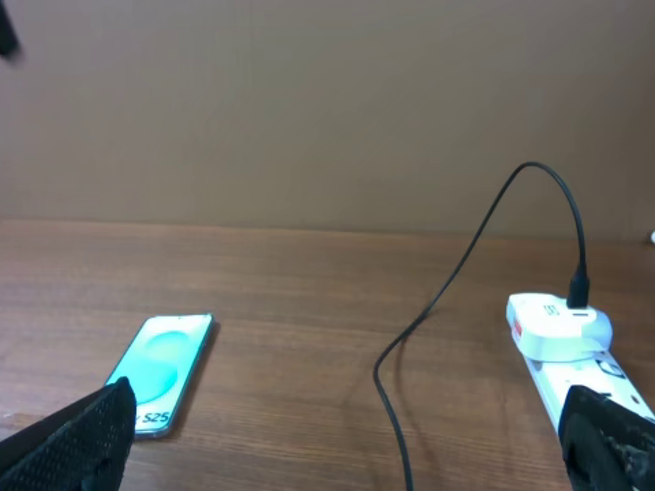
The camera's distance to the spot at (550, 51) comes out to 0.502 meters.
Between the spot at (306, 437) and the spot at (14, 390), the one that comes first in depth is the spot at (306, 437).
Given the spot at (173, 169) and the spot at (482, 396), the farther one from the lens is the spot at (173, 169).
From the lens, the spot at (281, 428) is about 0.325 meters away.
Looking through the camera, the spot at (481, 471) is about 0.284 meters away.
The spot at (481, 471) and the spot at (550, 51) sit about 0.463 meters from each other.
